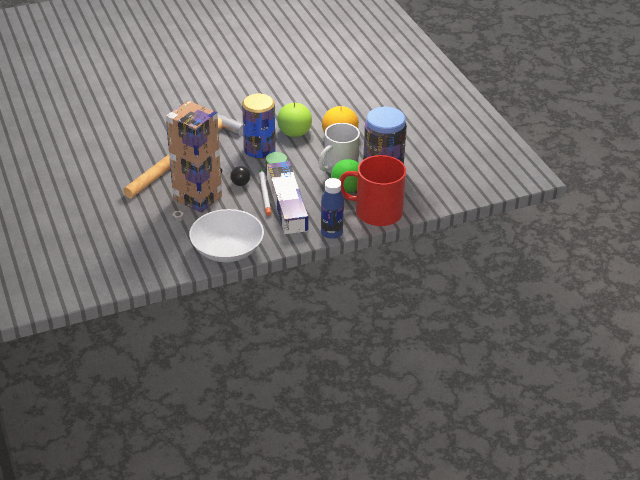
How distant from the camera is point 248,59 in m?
2.603

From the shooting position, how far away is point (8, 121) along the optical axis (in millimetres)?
2400

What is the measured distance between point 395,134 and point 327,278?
1134 mm

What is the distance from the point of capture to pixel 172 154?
2123mm

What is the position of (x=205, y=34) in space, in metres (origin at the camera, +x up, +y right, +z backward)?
(0.494, -0.275, -2.686)

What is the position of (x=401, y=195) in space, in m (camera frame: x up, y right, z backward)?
(0.085, 0.155, -2.126)

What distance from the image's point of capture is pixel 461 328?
10.164 feet

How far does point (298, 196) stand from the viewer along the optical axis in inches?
84.85

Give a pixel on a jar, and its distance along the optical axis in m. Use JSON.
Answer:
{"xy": [385, 133], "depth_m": 2.159}

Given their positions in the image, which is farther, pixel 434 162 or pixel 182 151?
pixel 434 162

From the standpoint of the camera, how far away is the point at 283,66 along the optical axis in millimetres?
2581

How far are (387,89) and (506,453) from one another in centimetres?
95.6

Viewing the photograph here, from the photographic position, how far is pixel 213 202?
2194 millimetres

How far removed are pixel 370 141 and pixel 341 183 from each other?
10.7 centimetres

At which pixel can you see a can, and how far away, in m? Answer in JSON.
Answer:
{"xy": [258, 125], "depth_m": 2.249}

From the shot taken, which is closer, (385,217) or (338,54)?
(385,217)

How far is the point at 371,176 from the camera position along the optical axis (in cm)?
217.8

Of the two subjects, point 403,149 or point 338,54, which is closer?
point 403,149

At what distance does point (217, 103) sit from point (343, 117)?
12.50 inches
